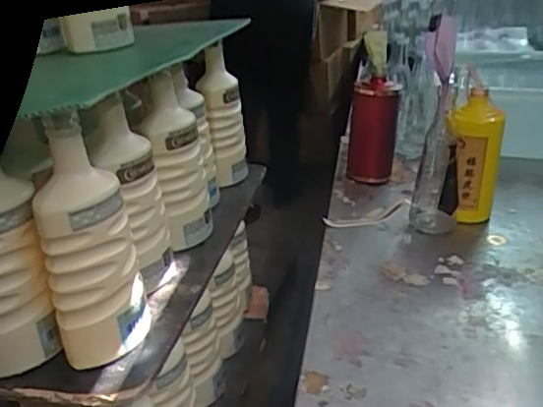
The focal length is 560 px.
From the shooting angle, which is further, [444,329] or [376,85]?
[376,85]

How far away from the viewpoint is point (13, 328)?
51.6cm

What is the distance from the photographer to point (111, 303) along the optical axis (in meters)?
0.52

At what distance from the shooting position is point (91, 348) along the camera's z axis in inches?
21.01

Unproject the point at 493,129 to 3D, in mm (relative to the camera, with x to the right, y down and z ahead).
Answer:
(302, -101, 757)

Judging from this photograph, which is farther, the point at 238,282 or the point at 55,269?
the point at 238,282

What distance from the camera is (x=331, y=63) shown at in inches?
65.58

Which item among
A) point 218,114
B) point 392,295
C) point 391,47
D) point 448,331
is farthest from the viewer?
point 391,47

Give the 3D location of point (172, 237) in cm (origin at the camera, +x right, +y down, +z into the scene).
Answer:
(-12.7, 4.4, 71.4)

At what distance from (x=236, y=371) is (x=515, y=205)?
21.13 inches

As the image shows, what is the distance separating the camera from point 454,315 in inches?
25.15

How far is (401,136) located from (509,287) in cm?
44.0

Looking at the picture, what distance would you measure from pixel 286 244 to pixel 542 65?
1.02 meters

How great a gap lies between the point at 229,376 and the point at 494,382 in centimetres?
50.7

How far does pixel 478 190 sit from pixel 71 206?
579 mm

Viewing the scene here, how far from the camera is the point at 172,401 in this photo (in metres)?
0.70

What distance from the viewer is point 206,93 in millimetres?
795

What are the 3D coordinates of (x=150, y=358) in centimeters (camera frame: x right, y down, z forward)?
(-12.1, 15.5, 55.7)

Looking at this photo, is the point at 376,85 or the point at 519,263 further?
the point at 376,85

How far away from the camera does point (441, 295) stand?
67.5cm

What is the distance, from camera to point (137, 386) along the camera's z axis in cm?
51.5

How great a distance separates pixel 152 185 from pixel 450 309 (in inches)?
14.53

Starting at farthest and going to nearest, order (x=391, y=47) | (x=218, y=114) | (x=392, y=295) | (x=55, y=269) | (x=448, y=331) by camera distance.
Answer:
1. (x=391, y=47)
2. (x=218, y=114)
3. (x=392, y=295)
4. (x=448, y=331)
5. (x=55, y=269)
